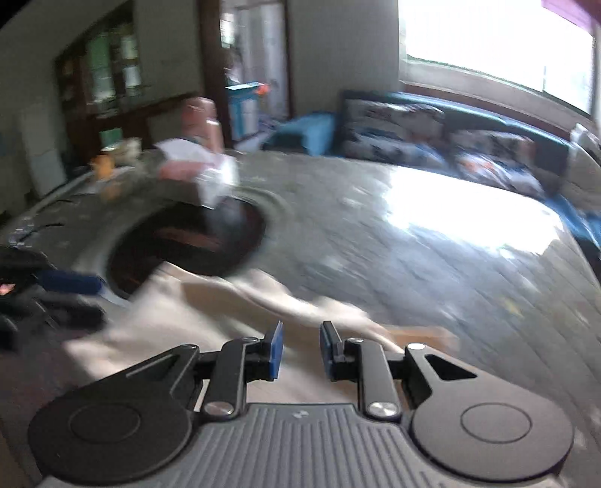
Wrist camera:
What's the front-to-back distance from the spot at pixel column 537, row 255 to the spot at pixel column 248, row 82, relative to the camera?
325.5 cm
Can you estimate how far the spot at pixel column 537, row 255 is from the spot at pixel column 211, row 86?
258.6 cm
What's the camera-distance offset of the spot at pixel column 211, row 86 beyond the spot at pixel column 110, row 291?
176.5 cm
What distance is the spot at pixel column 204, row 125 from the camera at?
49.1 cm
